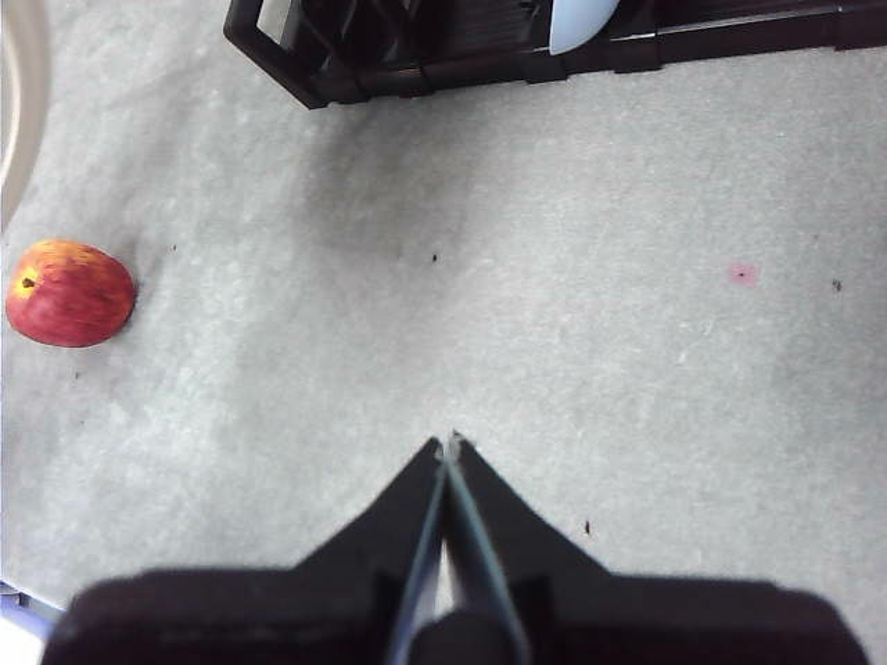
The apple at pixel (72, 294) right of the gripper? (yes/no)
no

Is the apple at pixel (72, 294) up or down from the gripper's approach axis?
down

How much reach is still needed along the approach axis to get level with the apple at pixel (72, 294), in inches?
11.2 inches

